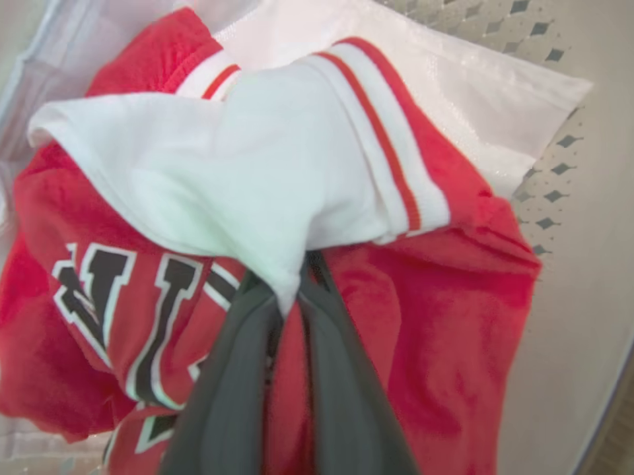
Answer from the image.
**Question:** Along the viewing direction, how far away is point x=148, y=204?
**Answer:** About 3.4 inches

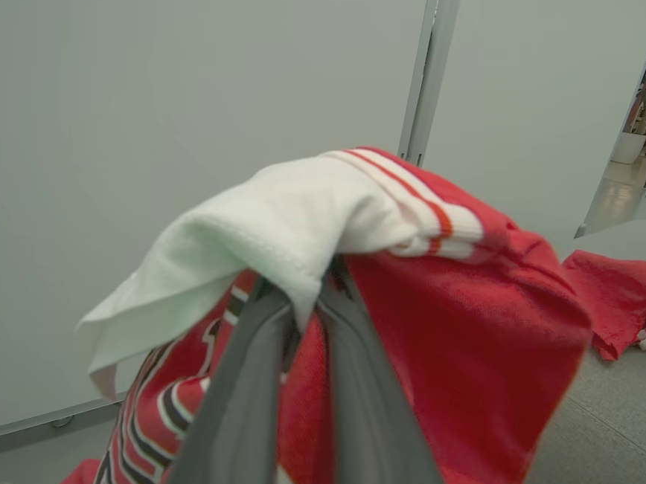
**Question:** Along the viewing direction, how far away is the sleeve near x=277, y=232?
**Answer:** About 3.1 inches

